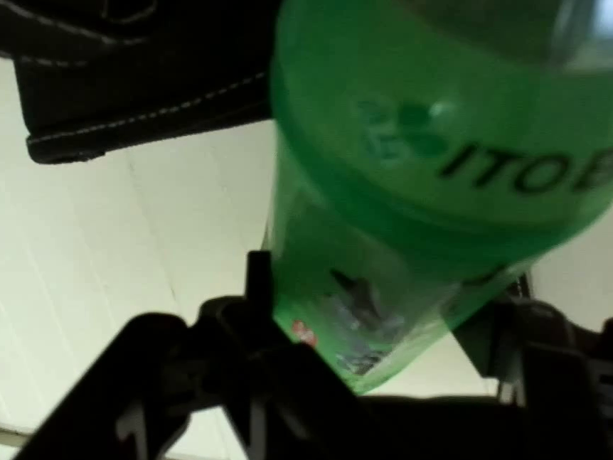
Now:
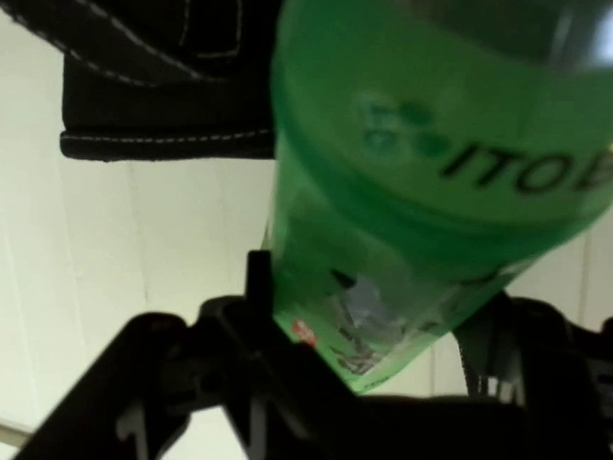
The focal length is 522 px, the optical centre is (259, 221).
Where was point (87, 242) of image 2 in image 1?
[106, 250]
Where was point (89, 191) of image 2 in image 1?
[97, 199]
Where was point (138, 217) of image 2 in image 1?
[148, 215]
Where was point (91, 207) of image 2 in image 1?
[102, 215]
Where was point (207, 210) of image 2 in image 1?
[213, 195]
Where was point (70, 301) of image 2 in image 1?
[103, 312]
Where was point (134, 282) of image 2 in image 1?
[158, 282]
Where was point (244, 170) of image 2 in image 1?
[241, 147]
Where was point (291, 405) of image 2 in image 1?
on the gripper
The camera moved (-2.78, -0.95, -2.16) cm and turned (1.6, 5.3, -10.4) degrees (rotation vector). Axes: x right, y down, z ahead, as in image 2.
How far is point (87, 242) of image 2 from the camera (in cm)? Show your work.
Match in image 1: (106, 250)
Lens distortion: small
With the camera's turn undone = (106, 250) rotated by (-1.6, -5.3, 10.4) degrees = (48, 232)
Disparity in x = 48 - 87 = -39 px
Pixels from centre = 48 - 259 = -211 px
Depth = (focal length * move right - pixels from centre * move ahead) / disparity = (522 * (-2.78) - (-211) * (-2.16)) / (-39) = (-1451.16 - 455.76) / (-39) = -1906.92 / (-39) = 48.9 cm
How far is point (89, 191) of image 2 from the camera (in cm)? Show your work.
Match in image 1: (97, 199)
Lens distortion: small
With the camera's turn undone = (97, 199) rotated by (-1.6, -5.3, 10.4) degrees = (49, 179)
Disparity in x = 49 - 89 = -40 px
Pixels from centre = 49 - 259 = -210 px
Depth = (focal length * move right - pixels from centre * move ahead) / disparity = (522 * (-2.78) - (-210) * (-2.16)) / (-40) = (-1451.16 - 453.6) / (-40) = -1904.76 / (-40) = 47.6 cm
